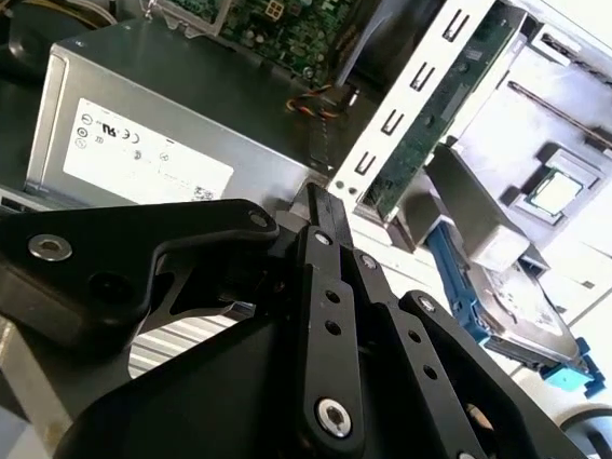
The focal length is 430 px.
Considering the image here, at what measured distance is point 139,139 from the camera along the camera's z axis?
207mm

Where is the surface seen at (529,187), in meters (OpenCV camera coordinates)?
(0.202, -0.038, 0.386)

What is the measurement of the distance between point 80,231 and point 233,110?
0.16m

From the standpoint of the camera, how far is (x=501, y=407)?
0.296 ft

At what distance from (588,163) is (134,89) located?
36.6 centimetres

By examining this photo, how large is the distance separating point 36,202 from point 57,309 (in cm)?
18.5

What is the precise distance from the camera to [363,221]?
302 mm

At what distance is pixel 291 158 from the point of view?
0.21m

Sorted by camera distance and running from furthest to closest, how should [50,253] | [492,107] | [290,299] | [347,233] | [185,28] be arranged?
[492,107] > [185,28] > [347,233] > [290,299] > [50,253]

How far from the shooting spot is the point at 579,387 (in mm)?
300

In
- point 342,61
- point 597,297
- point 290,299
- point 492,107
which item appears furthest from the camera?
point 597,297

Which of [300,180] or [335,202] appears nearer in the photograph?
[335,202]

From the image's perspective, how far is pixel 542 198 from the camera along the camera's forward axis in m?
0.38

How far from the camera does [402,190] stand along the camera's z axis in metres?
0.30

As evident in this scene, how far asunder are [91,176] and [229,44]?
159 millimetres

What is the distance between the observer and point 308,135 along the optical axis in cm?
25.1

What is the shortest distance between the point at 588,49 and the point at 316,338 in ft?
1.18

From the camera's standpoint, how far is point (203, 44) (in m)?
0.29

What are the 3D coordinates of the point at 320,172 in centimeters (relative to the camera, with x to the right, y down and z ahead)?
(0.7, -2.9, 21.6)

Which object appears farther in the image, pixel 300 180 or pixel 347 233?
pixel 300 180

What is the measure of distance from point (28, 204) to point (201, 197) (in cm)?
8.8

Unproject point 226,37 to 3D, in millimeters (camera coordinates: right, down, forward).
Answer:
(-59, -142, 310)

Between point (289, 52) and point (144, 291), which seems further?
point (289, 52)
